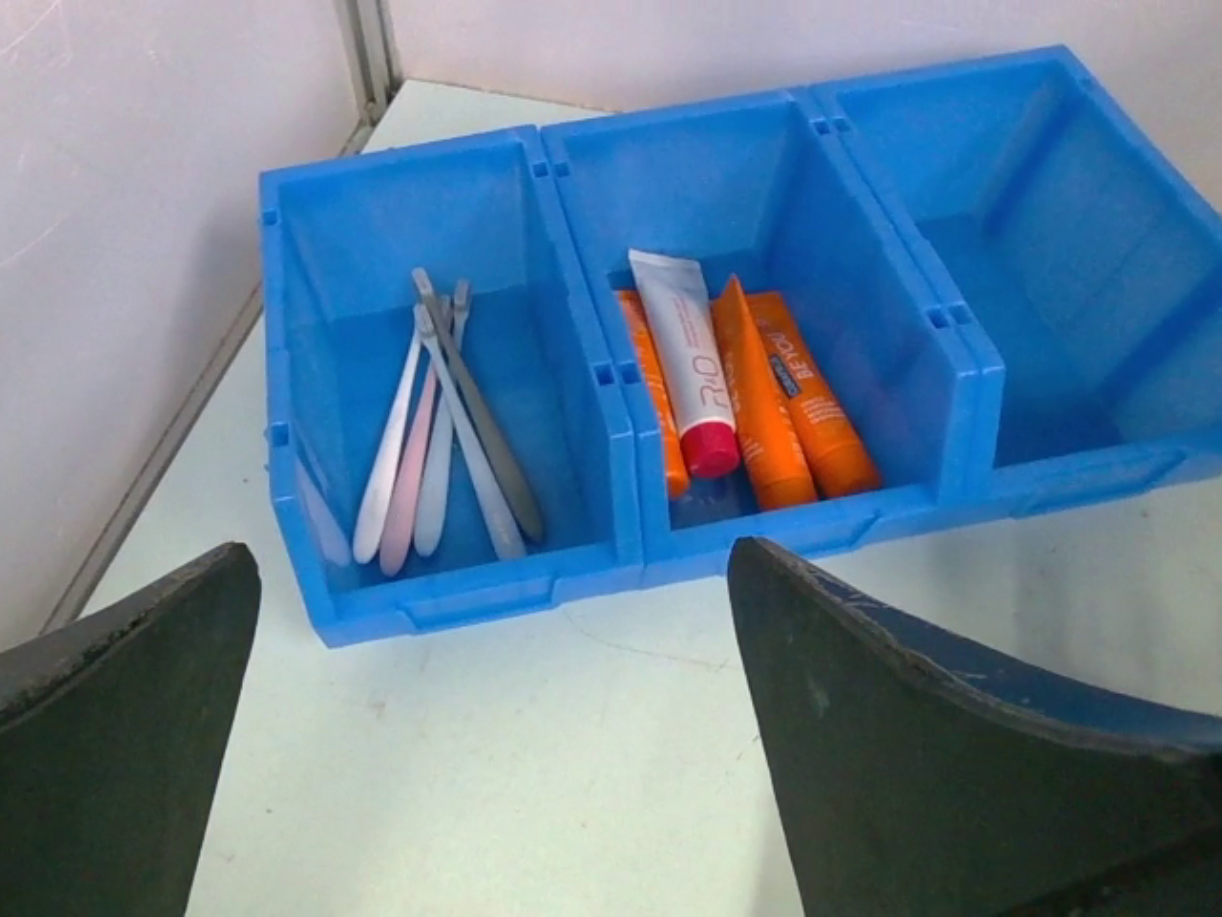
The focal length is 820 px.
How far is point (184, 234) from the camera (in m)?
0.513
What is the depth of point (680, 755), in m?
0.383
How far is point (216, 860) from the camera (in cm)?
37.1
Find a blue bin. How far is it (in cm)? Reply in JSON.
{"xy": [443, 209], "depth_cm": 47.9}
